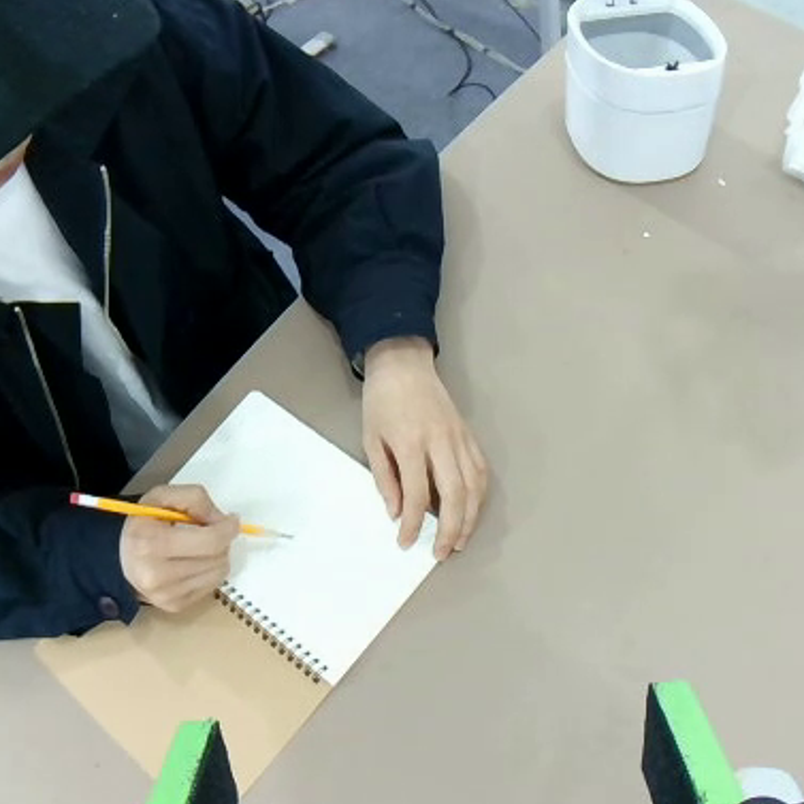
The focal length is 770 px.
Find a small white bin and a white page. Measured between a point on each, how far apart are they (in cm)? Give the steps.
Small white bin: at (645, 50), depth: about 61.7 cm
White page: at (331, 585), depth: about 55.9 cm
Offset across the image: about 56.6 cm
Depth offset = 61.7 - 55.9 = 5.8 cm
Total distance = sqrt(offset across the image^2 + depth offset^2) = sqrt(56.6^2 + 5.8^2) = 56.9 cm
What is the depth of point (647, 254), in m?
0.621
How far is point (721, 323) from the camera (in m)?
0.586
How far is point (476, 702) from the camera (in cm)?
51.4
